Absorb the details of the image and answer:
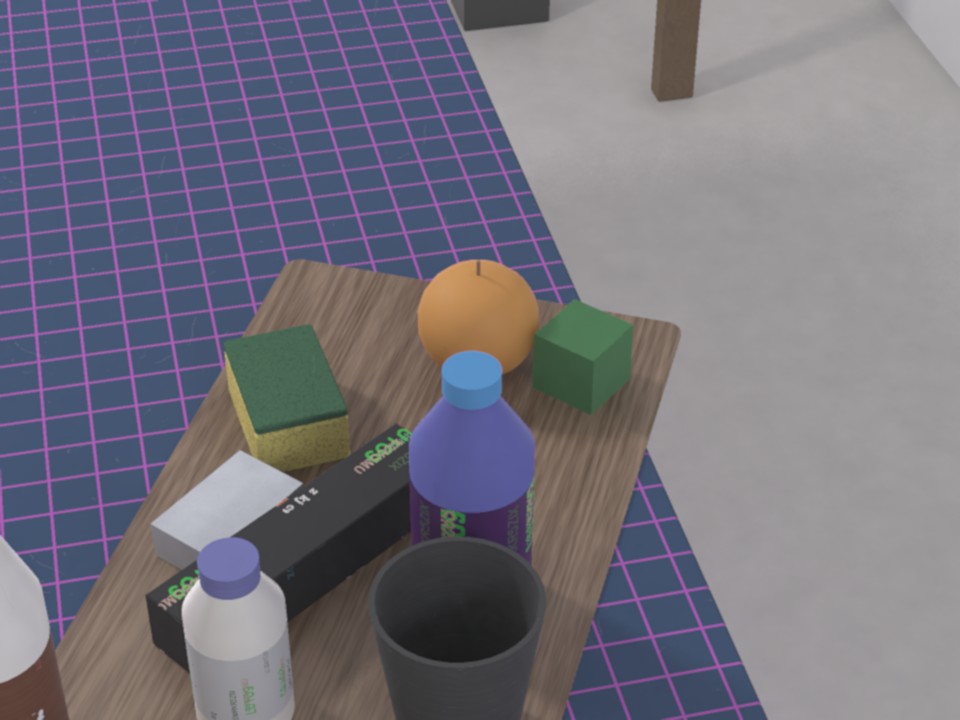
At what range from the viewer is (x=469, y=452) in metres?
0.949

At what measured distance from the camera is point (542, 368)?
3.855ft

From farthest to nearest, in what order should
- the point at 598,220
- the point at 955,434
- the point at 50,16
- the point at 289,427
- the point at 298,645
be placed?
1. the point at 598,220
2. the point at 955,434
3. the point at 50,16
4. the point at 289,427
5. the point at 298,645

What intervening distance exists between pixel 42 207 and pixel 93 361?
183 mm

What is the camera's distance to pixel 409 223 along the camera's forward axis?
4.365ft

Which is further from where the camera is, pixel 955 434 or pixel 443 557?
pixel 955 434

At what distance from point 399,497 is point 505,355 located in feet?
0.458

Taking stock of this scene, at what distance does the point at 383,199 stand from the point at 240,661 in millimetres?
500

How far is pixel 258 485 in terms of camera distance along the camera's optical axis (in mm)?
1086

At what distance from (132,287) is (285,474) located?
0.805 ft

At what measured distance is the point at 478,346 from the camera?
1.154m

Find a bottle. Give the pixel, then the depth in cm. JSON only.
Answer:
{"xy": [237, 637], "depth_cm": 92.3}

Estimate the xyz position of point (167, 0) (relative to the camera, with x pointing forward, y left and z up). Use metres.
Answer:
(1.575, 0.261, 0.300)

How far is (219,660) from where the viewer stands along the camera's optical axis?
0.931 m

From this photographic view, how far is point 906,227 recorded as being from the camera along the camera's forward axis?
2.946 meters

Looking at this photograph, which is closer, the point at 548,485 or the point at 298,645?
the point at 298,645

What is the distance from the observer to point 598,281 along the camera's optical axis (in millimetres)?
2838

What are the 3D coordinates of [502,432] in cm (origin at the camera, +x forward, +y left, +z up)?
(95.4, -1.1, -3.7)

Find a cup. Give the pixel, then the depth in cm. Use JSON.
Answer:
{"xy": [457, 624], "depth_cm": 97.6}
